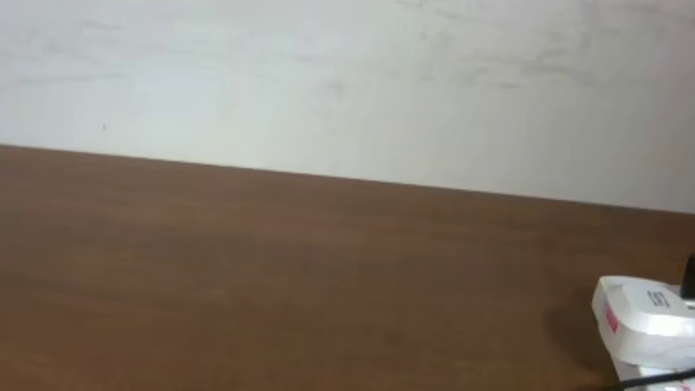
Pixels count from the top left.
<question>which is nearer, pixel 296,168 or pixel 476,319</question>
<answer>pixel 476,319</answer>
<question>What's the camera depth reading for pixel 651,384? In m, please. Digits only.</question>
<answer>0.331</answer>
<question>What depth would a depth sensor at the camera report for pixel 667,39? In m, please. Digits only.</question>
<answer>0.550</answer>
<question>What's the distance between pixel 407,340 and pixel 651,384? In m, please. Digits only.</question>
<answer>0.145</answer>
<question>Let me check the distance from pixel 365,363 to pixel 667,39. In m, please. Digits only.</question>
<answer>0.415</answer>
